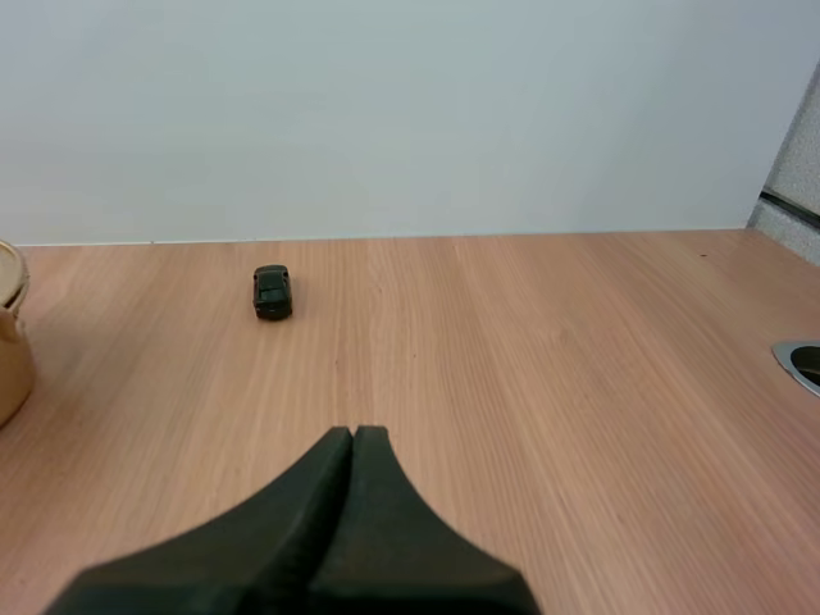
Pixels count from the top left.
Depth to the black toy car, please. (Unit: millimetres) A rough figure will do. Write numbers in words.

three hundred seventy-seven millimetres

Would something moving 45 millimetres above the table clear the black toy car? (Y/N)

Y

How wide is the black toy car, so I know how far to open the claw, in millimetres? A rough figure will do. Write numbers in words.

twenty-seven millimetres

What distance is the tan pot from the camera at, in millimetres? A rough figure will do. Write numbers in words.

two hundred eighty-two millimetres

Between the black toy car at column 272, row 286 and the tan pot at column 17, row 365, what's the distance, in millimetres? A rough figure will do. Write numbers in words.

one hundred sixty-one millimetres

